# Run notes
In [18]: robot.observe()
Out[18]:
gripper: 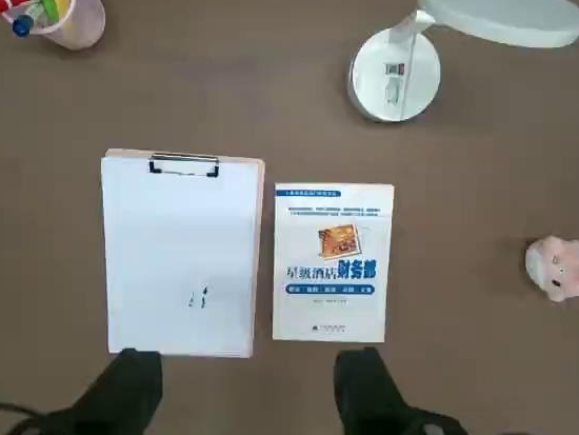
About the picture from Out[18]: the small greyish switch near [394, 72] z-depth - 54 cm.
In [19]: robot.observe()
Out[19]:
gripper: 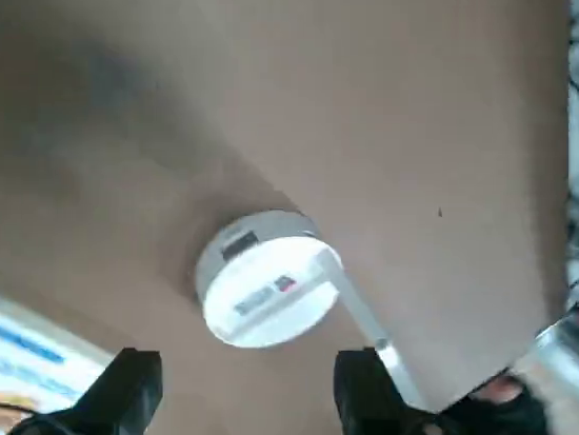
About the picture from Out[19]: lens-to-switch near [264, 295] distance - 33 cm.
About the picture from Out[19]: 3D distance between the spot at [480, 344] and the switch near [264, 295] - 42 cm.
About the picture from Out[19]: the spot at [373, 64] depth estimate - 28 cm.
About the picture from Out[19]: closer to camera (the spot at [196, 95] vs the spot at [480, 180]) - The spot at [196, 95].
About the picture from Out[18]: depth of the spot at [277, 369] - 64 cm.
